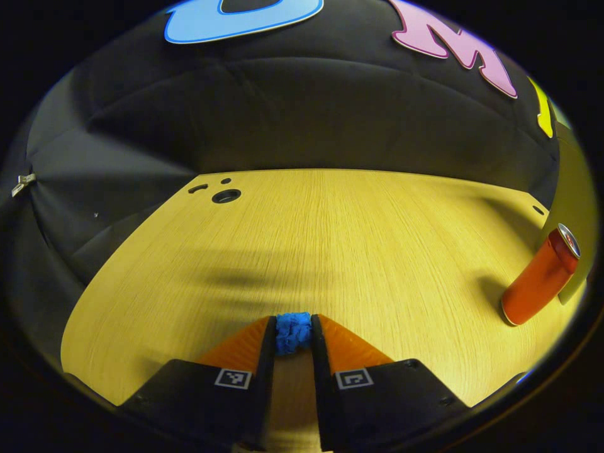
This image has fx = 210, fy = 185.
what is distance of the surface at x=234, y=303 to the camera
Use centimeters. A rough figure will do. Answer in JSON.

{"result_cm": 16}

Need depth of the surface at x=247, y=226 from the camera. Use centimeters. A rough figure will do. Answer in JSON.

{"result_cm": 26}

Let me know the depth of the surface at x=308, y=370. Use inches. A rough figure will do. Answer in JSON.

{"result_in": 4}

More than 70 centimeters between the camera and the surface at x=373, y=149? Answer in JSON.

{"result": false}

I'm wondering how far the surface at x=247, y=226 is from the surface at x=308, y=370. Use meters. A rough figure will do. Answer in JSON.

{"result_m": 0.21}

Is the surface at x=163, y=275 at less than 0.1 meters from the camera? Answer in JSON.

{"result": false}

